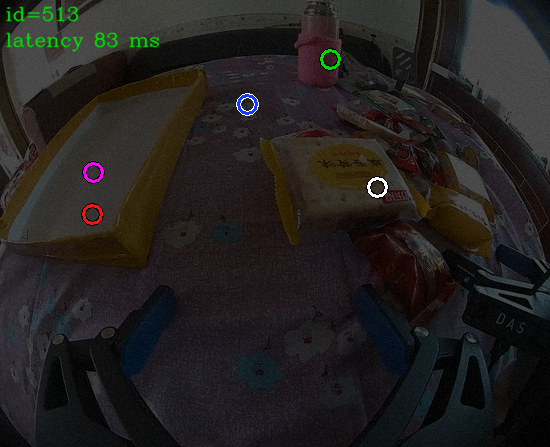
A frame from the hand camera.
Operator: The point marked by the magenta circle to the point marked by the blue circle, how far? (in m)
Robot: Roughly 0.201 metres.
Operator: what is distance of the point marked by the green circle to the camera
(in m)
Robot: Around 0.267 metres.
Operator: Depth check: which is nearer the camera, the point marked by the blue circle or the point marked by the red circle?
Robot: The point marked by the red circle is in front.
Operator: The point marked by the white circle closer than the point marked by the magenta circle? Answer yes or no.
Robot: yes
